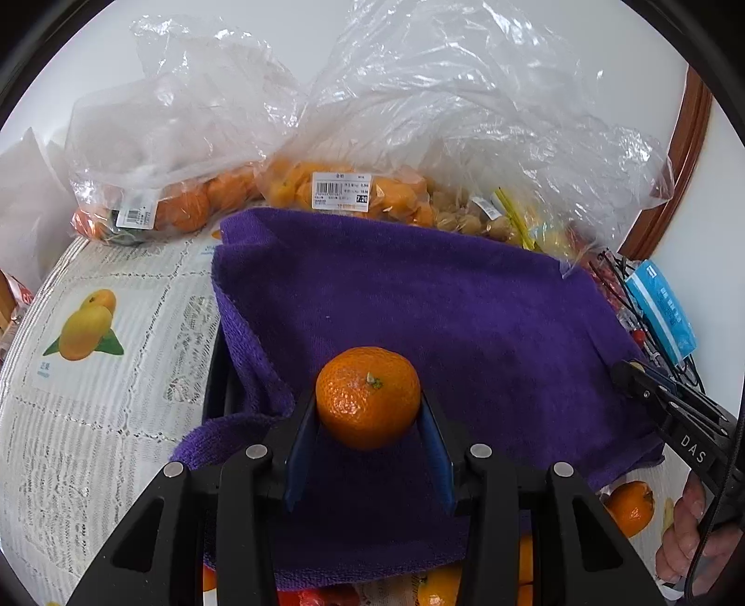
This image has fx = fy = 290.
How wide do my fingers need to spread to hold the mandarin?
about 4.1 cm

depth from camera for the mandarin
about 9.5 cm

I'd like to know the distance between the mandarin near [368, 396] and the purple towel near [442, 303].
about 13.2 cm

Please report the distance between the lens and the purple towel.
about 20.8 cm

